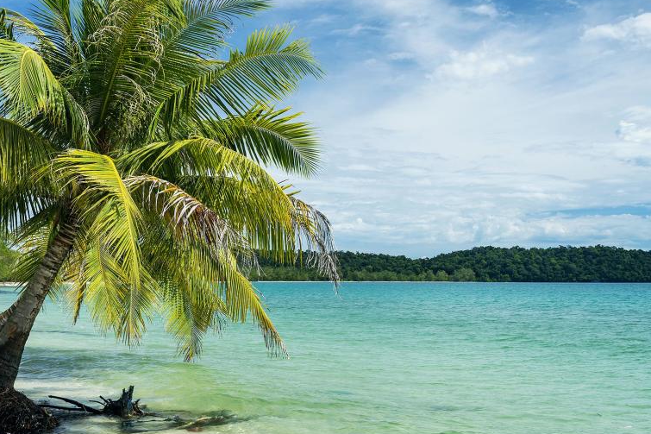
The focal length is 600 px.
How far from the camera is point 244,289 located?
7692 mm

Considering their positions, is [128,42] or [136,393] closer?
[128,42]

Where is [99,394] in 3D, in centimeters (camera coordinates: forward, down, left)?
(1186, 356, 455)

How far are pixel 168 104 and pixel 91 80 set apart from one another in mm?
1094

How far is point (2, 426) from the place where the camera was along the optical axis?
7.80m

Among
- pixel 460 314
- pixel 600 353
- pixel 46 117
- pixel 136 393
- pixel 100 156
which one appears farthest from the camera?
pixel 460 314

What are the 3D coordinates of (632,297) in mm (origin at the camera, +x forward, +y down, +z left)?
(78200, 10034, -38456)

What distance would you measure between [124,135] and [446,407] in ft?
26.2

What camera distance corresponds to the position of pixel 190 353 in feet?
34.5

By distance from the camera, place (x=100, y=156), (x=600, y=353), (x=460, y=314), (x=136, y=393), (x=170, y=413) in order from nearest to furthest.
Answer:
(x=100, y=156) → (x=170, y=413) → (x=136, y=393) → (x=600, y=353) → (x=460, y=314)

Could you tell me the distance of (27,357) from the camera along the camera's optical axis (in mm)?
17363

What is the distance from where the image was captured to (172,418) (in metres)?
9.86

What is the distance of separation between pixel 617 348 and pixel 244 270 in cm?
2140

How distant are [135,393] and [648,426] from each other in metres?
9.69

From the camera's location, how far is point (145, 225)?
7.70 metres

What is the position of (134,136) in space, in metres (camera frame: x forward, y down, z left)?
(8.67, -1.19, 2.83)

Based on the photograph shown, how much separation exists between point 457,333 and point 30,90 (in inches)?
1055

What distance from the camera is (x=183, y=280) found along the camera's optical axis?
8.74 m

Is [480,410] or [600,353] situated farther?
[600,353]

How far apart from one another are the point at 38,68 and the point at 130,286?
9.27 feet

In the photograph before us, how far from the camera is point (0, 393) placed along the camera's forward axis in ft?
26.2

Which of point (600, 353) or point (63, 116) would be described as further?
point (600, 353)

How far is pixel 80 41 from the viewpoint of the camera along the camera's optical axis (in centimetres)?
851
